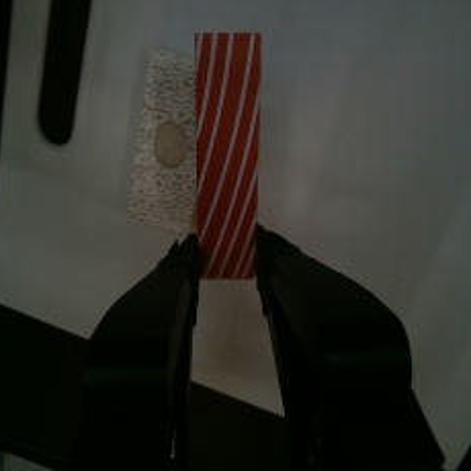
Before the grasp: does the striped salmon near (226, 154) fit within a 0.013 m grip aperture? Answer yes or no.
no

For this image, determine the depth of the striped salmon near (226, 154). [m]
0.130 m

